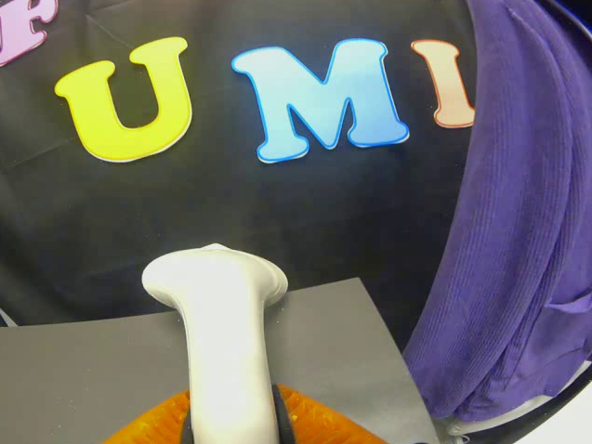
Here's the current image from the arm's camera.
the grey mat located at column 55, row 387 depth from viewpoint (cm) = 16.0
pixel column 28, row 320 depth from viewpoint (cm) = 55.8
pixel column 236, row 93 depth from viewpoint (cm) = 58.3
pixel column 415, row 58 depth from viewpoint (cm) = 57.8
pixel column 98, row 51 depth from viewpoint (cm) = 45.3
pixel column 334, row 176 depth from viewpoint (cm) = 68.4
